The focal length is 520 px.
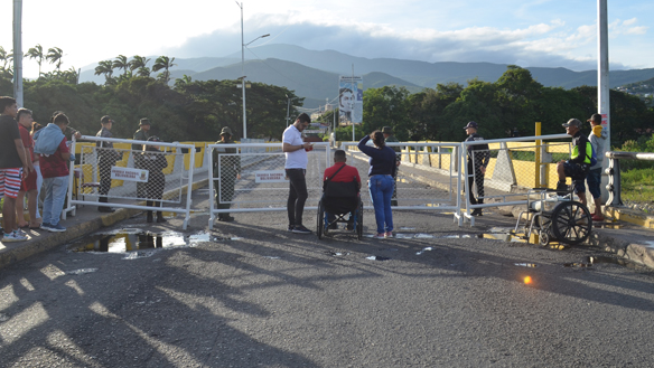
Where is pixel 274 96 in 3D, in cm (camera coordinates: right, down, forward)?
(-792, -1331, 7955)

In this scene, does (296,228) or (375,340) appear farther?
(296,228)

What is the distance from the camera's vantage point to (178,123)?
66679 millimetres

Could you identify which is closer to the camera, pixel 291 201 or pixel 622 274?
pixel 622 274

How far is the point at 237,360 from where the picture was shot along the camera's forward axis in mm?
3415

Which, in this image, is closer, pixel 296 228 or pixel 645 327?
pixel 645 327

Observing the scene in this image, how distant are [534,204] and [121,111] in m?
60.7

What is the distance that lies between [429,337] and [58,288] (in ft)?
12.3

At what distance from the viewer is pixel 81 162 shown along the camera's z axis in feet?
31.6

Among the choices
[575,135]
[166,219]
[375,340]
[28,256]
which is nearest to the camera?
[375,340]

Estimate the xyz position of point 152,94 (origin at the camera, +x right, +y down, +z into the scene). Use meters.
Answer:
(-22.32, -11.49, 67.02)

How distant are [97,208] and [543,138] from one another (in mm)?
8811

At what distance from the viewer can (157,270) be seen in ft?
19.7

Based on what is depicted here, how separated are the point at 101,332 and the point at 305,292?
1821mm

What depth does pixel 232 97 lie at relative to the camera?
7509 cm

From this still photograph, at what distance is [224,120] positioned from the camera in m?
74.6

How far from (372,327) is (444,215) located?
6983 mm

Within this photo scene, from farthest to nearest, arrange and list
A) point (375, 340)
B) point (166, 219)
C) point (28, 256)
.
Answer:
point (166, 219), point (28, 256), point (375, 340)

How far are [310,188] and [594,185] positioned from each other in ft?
15.9

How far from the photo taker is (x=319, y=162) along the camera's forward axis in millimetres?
10102

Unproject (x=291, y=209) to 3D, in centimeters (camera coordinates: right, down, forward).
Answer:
(-58, 42, 869)

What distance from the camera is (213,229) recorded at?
892cm

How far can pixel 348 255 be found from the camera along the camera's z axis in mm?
6767
